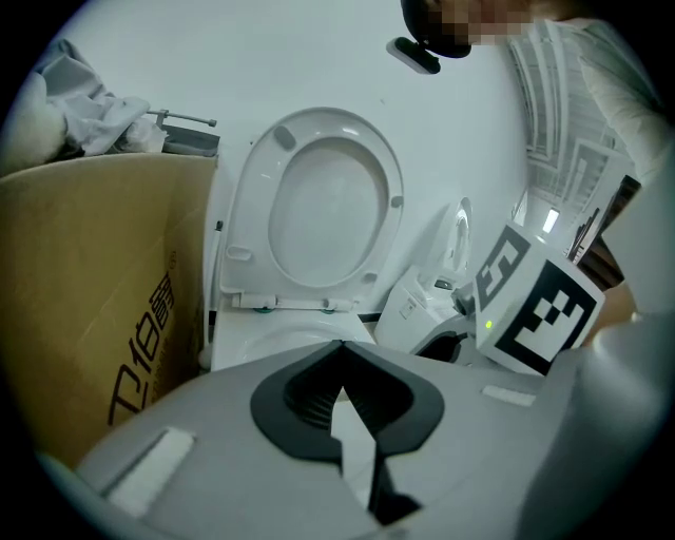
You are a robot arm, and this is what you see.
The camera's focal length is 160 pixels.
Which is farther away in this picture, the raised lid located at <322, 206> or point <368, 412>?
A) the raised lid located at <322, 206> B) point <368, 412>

A) the raised lid located at <322, 206>

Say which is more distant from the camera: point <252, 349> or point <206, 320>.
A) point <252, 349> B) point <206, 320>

B) point <206, 320>

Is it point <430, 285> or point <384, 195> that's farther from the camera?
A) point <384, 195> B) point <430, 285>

B) point <430, 285>

